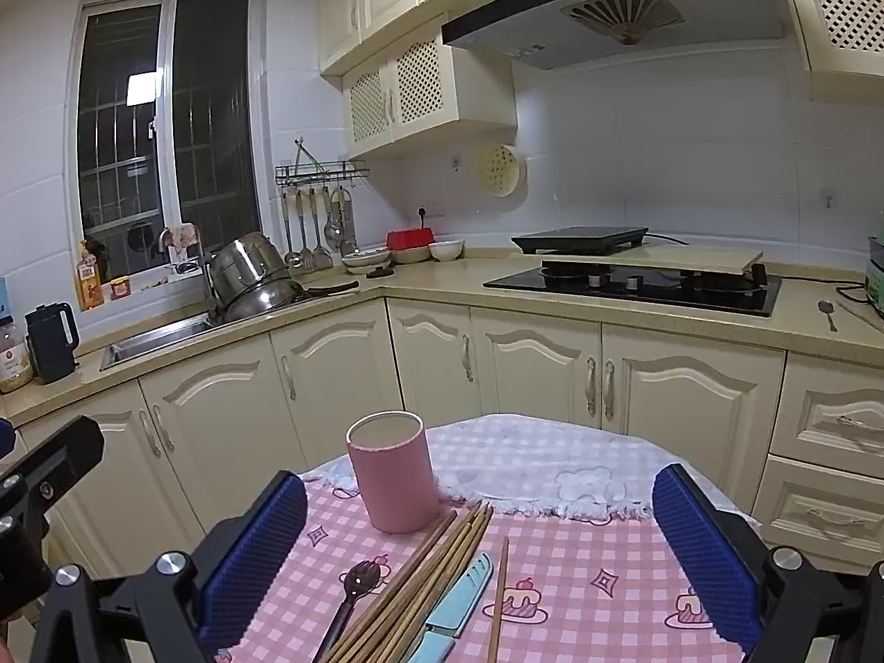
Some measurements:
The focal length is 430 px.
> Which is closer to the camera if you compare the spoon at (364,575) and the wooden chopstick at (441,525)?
Between the spoon at (364,575) and the wooden chopstick at (441,525), the lens is nearest to the spoon.
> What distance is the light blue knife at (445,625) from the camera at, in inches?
Seen from the camera, the light blue knife at (445,625) lies at a depth of 11.6 inches.
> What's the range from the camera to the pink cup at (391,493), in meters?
The pink cup at (391,493) lies at roughly 0.404 meters from the camera.
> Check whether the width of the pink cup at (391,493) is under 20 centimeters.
Yes
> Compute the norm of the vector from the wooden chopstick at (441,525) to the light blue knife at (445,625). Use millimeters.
The actual distance between the wooden chopstick at (441,525) and the light blue knife at (445,625) is close to 134 millimeters.
